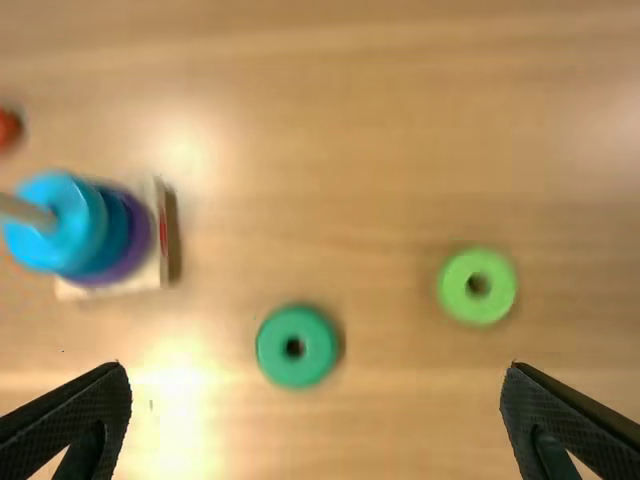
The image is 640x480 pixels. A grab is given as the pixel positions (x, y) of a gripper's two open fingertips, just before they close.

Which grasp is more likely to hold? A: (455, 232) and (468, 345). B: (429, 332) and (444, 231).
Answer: A

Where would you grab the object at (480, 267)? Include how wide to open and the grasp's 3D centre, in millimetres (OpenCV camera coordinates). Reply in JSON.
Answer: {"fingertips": [[462, 238], [479, 337]], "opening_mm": 71, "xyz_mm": [113, 33, 278]}

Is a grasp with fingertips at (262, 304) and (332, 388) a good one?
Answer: Yes

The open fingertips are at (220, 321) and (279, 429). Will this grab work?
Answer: No

